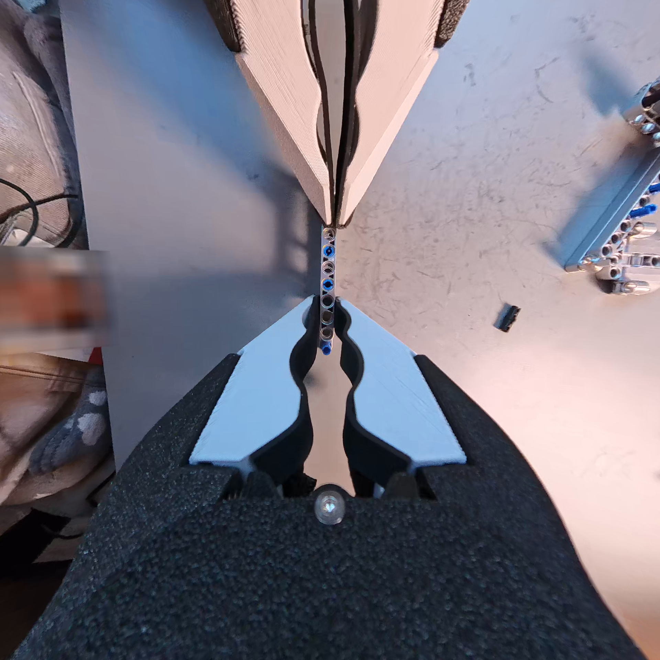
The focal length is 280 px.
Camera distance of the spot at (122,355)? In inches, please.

6 in

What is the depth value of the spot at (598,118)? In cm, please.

16 cm

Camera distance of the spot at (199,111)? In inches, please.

6 in

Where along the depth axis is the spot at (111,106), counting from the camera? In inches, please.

6 in

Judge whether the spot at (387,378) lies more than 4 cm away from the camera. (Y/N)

Y

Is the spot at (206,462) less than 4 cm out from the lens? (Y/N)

N

